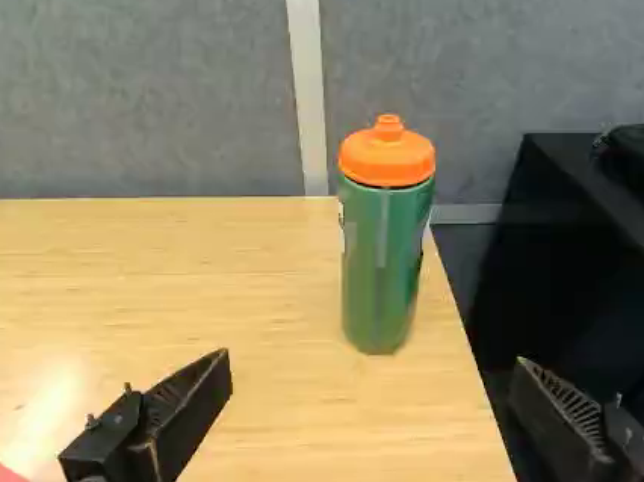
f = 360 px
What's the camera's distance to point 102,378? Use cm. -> 36.0 centimetres
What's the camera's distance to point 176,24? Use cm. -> 53.8 centimetres
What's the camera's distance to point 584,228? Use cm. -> 41.6 centimetres
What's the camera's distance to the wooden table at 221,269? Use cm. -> 49.2 centimetres
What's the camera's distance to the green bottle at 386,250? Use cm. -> 27.9 centimetres
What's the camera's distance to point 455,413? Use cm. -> 29.7 centimetres
